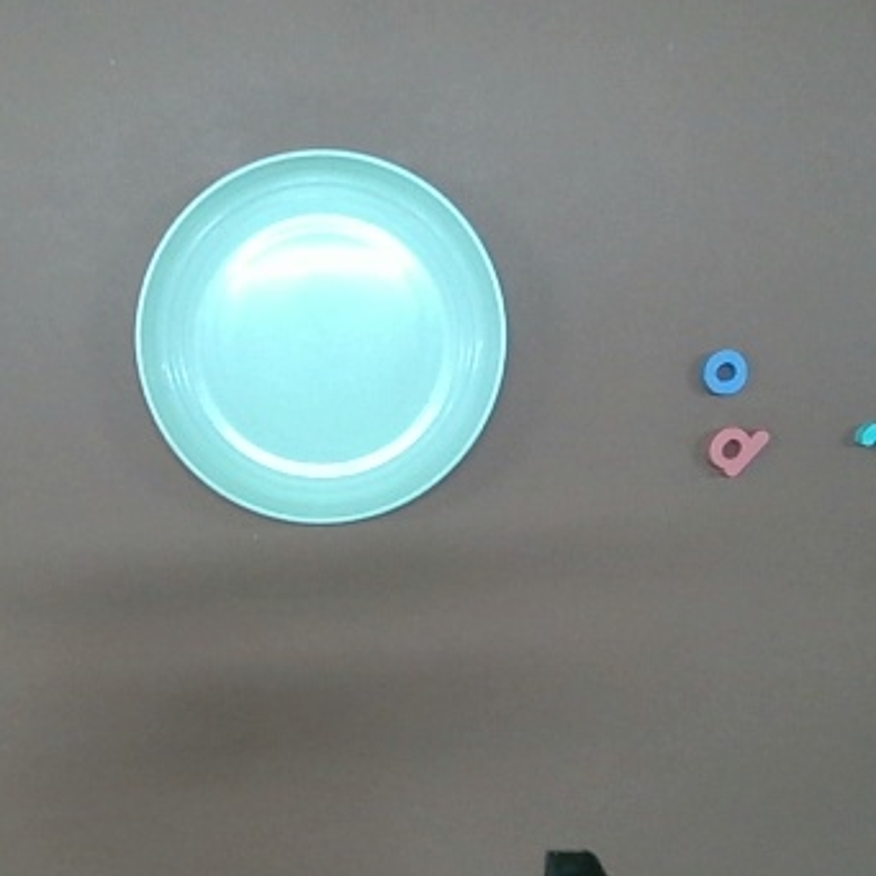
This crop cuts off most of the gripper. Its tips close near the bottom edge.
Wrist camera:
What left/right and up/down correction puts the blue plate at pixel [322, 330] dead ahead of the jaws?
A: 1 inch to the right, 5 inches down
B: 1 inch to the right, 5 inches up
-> B
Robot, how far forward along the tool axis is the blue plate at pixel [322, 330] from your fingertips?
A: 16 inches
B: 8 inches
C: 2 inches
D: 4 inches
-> A
